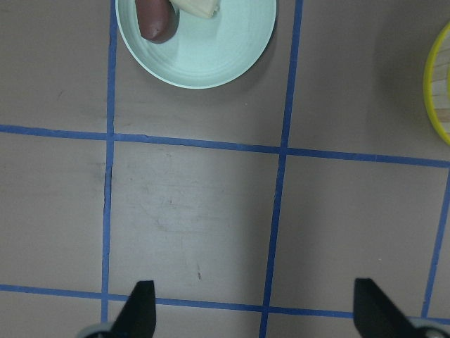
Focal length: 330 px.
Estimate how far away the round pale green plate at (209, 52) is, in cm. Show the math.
Real size ~ 17.7 cm
Edge pixels: (126, 44), (266, 44)
Apparent size = 266 - 126 = 140 px
Depth = focal length * real size / apparent size = 330 * 17.7 / 140 = 41.7 cm
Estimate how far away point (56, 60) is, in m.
0.438
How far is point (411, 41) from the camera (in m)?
0.432
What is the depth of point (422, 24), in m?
0.429
